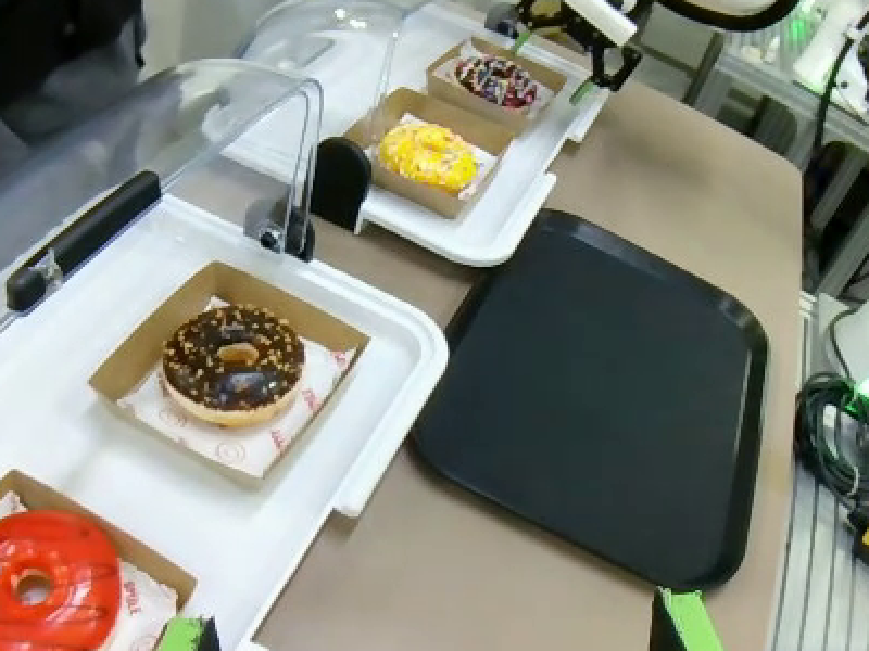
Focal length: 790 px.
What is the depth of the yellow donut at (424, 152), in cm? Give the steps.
Physical span ~ 8.8 cm
Edge pixels: (383, 140), (475, 168)
Apparent span = sqrt((475 - 383)**2 + (168 - 140)**2) = 96 px
Depth = focal length * physical span / apparent span = 790 * 8.8 / 96 = 72.4 cm
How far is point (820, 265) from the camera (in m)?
2.102
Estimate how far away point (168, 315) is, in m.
0.526
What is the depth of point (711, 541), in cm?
53.2
